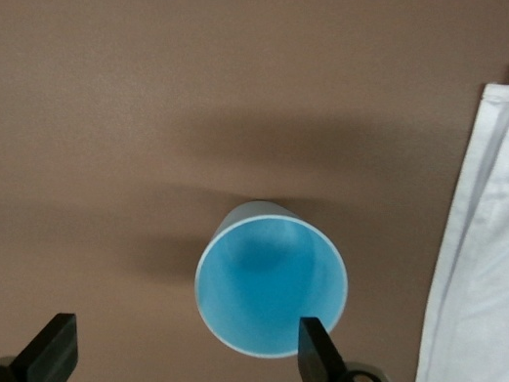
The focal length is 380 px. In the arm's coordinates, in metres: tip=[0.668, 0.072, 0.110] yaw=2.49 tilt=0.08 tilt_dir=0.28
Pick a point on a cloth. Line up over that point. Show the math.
Cloth: at (470, 352)
Where the gripper would land: (195, 300)
Error right in the picture ≈ 0.195 m
Error up in the picture ≈ -0.078 m
Picture right, in the arm's axes = (cos(yaw), sin(yaw)) = (cos(2.49), sin(2.49)) = (-0.795, 0.606)
Picture up, in the arm's axes = (-sin(yaw), cos(yaw)) = (-0.606, -0.795)
Move = error right × picture right + error up × picture up = 0.195 × (-0.795, 0.606) + (-0.078) × (-0.606, -0.795) = (-0.108, 0.180) m
New position = tip + move = (0.668, 0.072) + (-0.108, 0.180) = (0.560, 0.252) m
Distance to move = √((-0.108)² + 0.180²) = 0.210 m
Lined up already (within 0.02 m)? 0.210 ≥ 0.02, so no
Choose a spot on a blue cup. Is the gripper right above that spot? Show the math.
Blue cup: at (271, 272)
Where the gripper would land: (195, 300)
Error right in the picture ≈ 0.047 m
Error up in the picture ≈ -0.013 m (measured in the arm's xy plane; from this camera angle, the point appears above the landing spot)
Picture right, in the arm's axes = (cos(yaw), sin(yaw)) = (cos(2.49), sin(2.49)) = (-0.795, 0.606)
Picture up, in the arm's axes = (-sin(yaw), cos(yaw)) = (-0.606, -0.795)
Move = error right × picture right + error up × picture up = 0.047 × (-0.795, 0.606) + (-0.013) × (-0.606, -0.795) = (-0.029, 0.039) m
New position = tip + move = (0.668, 0.072) + (-0.029, 0.039) = (0.639, 0.111) m
Distance to move = √((-0.029)² + 0.039²) = 0.049 m
Lined up (within 0.02 m)? 0.049 ≥ 0.02, so no
